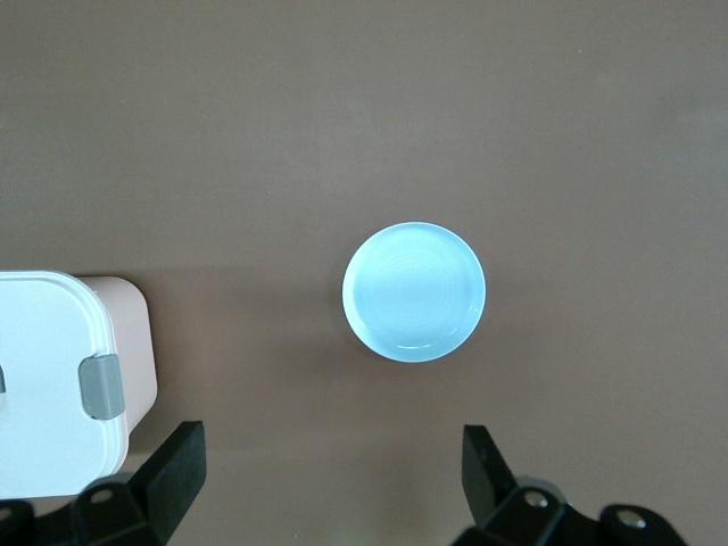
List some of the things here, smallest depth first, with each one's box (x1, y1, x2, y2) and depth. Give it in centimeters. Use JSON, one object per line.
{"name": "white plastic container", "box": [0, 271, 157, 499], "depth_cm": 43.2}
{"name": "light blue plate", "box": [342, 222, 486, 363], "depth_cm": 57.8}

